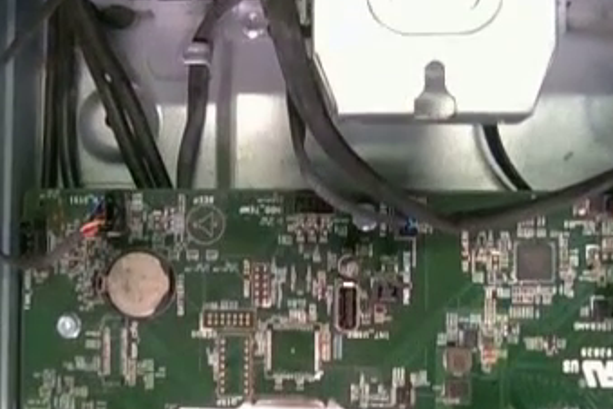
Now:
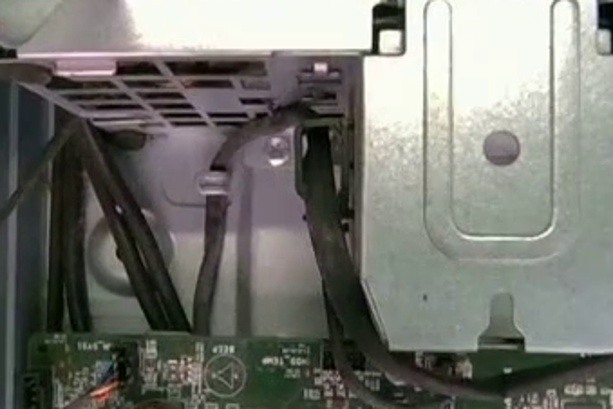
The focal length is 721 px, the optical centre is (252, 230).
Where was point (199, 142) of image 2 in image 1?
[183, 21]
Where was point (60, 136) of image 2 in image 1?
out of view
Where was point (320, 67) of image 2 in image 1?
out of view
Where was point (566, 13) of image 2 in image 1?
out of view
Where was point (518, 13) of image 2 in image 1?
out of view
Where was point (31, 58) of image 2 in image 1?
out of view
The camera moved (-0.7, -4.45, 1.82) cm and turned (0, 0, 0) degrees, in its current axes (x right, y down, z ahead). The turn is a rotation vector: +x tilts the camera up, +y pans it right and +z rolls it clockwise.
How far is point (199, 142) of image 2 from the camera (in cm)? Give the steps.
In image 1: (183, 21)
Lens distortion: small
Corrected for the turn = (183, 21) rotated by (0, 0, 0) degrees = (183, 21)
Shift in y = 21 - 142 = -121 px
Pixels from centre = 21 - 230 = -209 px
Depth = (focal length * move down - pixels from centre * move ahead) / shift = (721 * (-4.45) - (-209) * 1.82) / (-121) = (-3208.45 - (-380.38)) / (-121) = -2828.07 / (-121) = 23.4 cm
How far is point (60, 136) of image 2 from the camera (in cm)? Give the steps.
In image 1: out of view, so can't triangulate
Depth: about 20.0 cm
